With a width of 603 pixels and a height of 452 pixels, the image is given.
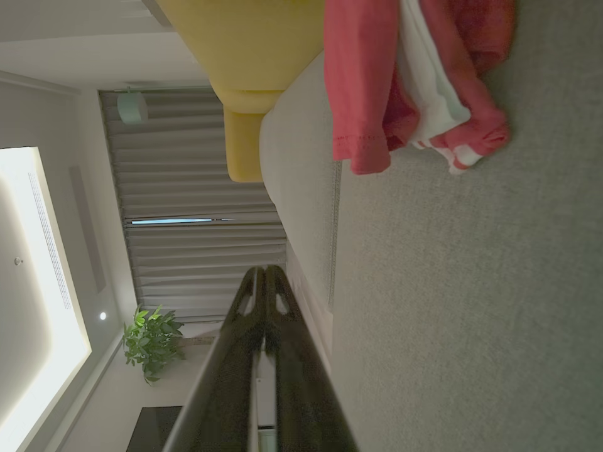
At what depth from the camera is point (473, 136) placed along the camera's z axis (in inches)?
5.99

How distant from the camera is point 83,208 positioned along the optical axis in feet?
10.55

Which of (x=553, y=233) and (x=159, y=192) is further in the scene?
(x=159, y=192)

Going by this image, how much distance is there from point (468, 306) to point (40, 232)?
3.60 m

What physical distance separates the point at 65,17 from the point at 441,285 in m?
2.06

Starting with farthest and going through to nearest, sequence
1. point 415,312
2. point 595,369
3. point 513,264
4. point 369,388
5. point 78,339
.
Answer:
point 78,339
point 369,388
point 415,312
point 513,264
point 595,369

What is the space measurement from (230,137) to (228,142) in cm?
5.6

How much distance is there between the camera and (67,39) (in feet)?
4.89

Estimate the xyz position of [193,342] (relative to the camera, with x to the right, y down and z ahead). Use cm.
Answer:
(-127.3, 137.6, 343.6)

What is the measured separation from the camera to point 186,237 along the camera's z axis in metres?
3.79

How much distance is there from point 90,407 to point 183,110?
325.9 centimetres

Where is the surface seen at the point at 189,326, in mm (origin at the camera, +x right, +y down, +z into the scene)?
(-1557, 1404, 4069)

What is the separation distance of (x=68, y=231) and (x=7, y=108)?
124.0 cm

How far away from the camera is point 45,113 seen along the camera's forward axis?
2651 millimetres

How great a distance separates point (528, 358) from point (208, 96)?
3745mm

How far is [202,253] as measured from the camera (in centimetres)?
387.6

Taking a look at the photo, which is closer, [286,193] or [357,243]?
[357,243]

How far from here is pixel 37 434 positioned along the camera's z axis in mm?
2150

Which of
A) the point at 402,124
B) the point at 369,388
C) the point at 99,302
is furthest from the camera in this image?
the point at 99,302

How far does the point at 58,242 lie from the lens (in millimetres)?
2754

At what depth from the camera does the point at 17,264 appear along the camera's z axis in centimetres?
236.6

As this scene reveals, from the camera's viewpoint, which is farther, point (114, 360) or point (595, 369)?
point (114, 360)

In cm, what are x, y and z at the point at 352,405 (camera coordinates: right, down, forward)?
(5.7, 19.9, 33.6)
